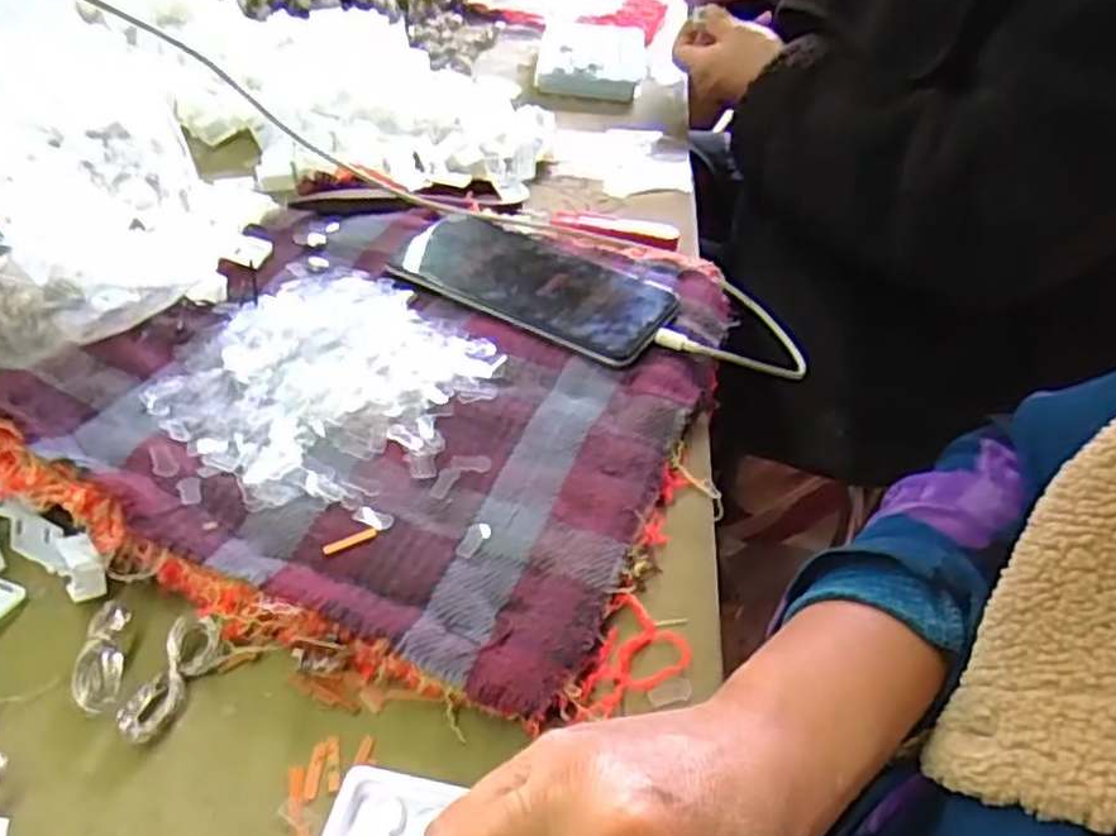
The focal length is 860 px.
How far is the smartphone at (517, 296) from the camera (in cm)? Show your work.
Edge pixels: (416, 234), (656, 335)
True size across the line of sight ≈ 15.0 cm
Apparent size = √((656 − 416)² + (335 − 234)²) = 260 px
Distance = focal length × true size / apparent size = 860 × 15.0 / 260 = 49.6 cm
